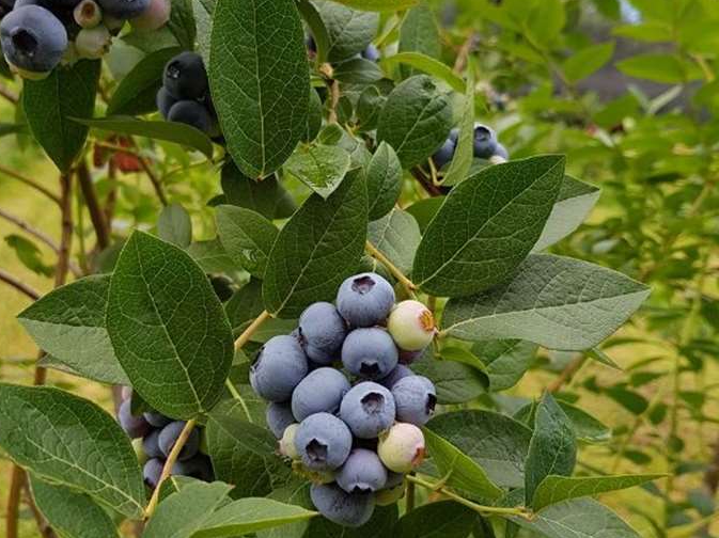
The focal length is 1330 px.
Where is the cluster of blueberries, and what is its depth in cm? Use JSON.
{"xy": [342, 411], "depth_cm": 28.8}
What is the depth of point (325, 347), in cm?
29.9
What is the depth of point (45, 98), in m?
0.383
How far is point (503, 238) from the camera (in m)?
0.315
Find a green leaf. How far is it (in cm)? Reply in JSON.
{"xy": [258, 65], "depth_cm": 32.1}
